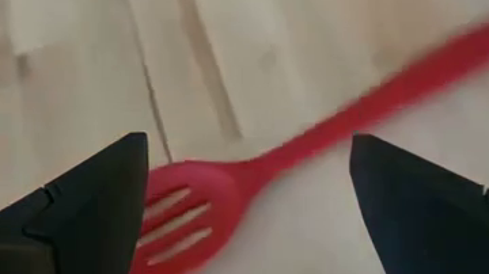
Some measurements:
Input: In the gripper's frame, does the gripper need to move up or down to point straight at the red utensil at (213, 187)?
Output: down
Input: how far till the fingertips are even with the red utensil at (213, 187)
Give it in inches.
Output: 4.0
